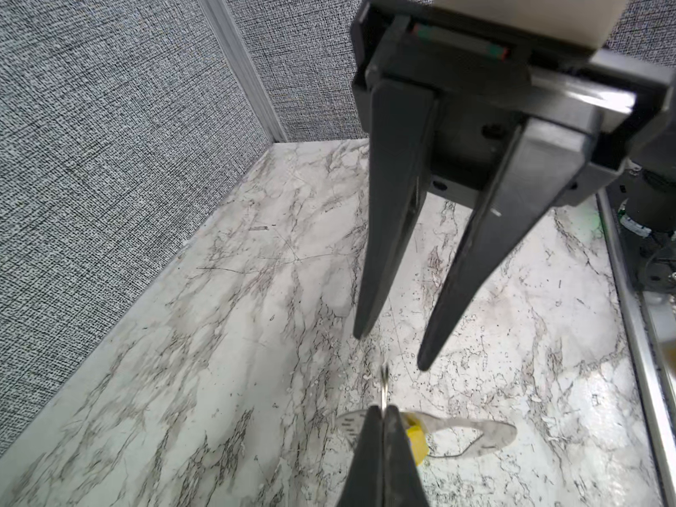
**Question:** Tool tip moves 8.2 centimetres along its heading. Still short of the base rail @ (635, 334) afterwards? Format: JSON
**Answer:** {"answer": true}

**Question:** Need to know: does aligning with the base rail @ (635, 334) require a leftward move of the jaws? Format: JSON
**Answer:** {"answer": false}

